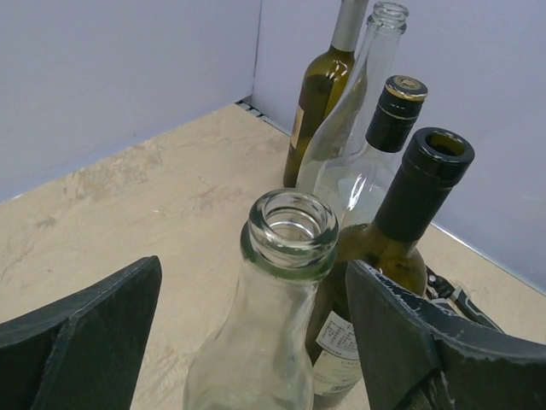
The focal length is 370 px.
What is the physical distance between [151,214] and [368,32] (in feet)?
1.149

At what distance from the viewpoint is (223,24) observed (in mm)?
621

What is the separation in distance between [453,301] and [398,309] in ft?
1.421

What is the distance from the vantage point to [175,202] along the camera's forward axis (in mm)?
523

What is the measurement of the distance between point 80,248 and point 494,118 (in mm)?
561

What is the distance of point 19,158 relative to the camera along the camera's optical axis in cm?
47.7

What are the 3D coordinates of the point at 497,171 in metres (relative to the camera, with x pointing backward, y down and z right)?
(-0.519, -0.048, 0.318)

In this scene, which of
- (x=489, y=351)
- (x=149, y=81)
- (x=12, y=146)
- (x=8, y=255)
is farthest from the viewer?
(x=149, y=81)

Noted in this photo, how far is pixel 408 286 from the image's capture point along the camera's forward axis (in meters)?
0.223

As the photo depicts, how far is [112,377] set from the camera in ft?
0.336

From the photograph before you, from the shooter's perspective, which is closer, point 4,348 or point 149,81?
point 4,348

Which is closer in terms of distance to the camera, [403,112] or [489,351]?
[489,351]

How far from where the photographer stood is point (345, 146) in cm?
36.3

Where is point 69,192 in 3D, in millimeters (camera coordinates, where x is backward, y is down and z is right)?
(-507, -17, -283)

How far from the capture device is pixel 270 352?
0.506ft

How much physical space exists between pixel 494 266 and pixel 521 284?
0.039m

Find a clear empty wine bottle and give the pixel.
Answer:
(280, 299)

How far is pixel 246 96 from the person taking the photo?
0.772 meters
